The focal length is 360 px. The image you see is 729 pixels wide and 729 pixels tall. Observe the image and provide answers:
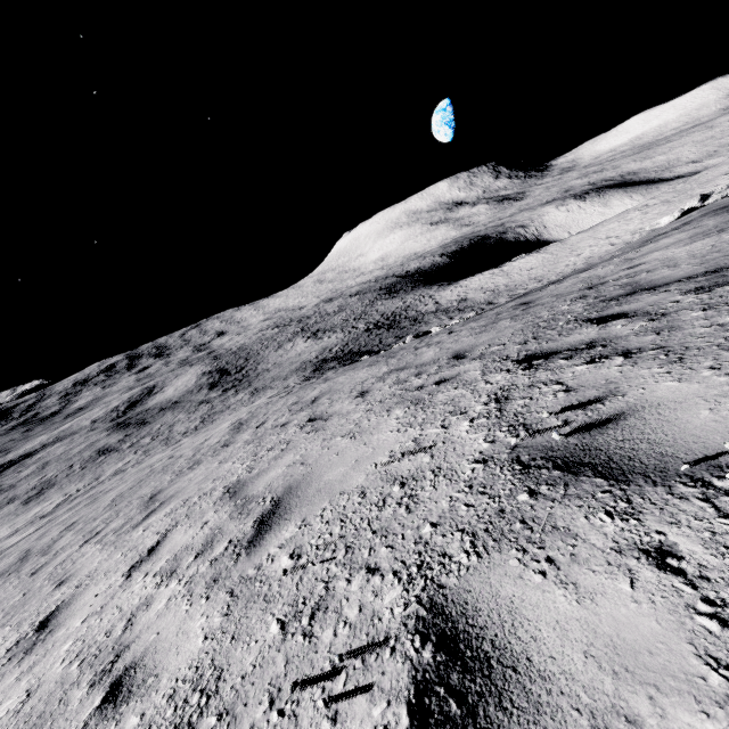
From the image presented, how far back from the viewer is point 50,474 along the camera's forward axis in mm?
40094

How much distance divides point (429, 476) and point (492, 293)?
1809 inches

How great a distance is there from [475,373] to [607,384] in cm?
206

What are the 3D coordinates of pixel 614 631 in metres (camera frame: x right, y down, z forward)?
(0.71, 0.76, 1.03)

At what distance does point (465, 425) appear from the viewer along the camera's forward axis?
3033 millimetres

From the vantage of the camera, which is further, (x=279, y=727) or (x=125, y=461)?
(x=125, y=461)

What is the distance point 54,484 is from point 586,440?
151 feet

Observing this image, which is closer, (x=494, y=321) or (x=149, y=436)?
(x=494, y=321)

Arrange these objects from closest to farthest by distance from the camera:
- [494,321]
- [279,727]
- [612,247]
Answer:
1. [279,727]
2. [494,321]
3. [612,247]

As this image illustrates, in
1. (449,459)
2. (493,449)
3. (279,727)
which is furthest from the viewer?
(449,459)

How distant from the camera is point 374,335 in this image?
4906cm

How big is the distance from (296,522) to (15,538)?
79.7 feet

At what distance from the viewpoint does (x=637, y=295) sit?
4.55 m

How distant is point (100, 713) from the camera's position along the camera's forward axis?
6.20 ft

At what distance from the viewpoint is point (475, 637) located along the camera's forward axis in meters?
1.23

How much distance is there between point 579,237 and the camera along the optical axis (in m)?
46.7

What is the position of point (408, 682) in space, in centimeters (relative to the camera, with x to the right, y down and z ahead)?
(14, 104, 120)

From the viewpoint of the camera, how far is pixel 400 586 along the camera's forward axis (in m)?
1.63

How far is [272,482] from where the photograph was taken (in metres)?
4.26

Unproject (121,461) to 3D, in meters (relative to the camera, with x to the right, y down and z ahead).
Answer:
(-21.10, 8.45, 31.62)

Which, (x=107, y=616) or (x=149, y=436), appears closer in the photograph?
(x=107, y=616)

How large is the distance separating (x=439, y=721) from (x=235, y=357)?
80.6 metres

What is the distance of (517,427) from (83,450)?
5747 cm
